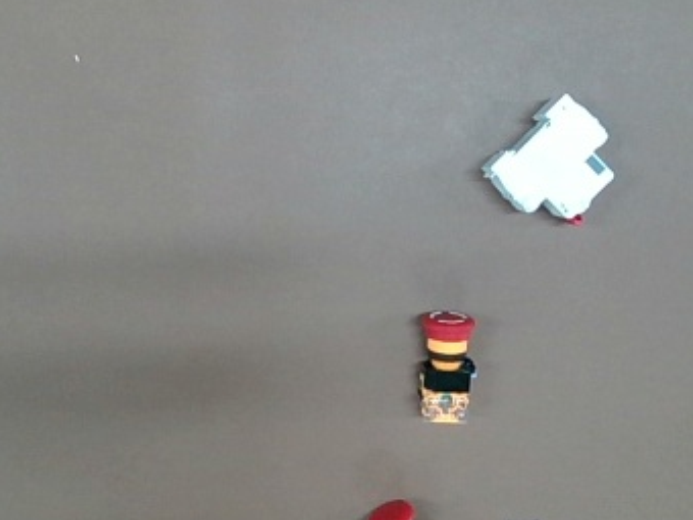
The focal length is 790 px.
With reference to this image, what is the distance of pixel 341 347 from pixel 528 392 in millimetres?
146

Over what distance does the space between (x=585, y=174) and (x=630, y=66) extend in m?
0.093

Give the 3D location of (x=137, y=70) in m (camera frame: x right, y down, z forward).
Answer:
(-0.151, -0.137, 0.565)

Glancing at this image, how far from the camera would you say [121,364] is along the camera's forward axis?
591mm

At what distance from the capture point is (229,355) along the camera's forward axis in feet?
1.943

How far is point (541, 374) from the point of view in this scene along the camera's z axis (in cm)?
60.1

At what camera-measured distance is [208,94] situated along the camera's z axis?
568 mm

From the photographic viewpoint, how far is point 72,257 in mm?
580

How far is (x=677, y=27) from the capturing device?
57.1cm

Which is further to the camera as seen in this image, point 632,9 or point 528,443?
point 528,443

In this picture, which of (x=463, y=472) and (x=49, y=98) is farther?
(x=463, y=472)

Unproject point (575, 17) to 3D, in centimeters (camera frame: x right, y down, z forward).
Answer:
(16.5, -17.5, 56.9)

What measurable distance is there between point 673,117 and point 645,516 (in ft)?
1.003

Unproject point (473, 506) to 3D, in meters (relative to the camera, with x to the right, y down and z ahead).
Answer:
(0.098, 0.190, 0.612)

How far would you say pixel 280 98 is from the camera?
570 millimetres

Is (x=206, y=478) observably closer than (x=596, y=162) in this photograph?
No

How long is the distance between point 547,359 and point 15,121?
432mm

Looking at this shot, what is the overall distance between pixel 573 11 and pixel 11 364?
490 millimetres

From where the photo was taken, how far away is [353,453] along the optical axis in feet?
1.983

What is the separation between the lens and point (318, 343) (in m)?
0.593

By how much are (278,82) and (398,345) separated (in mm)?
213
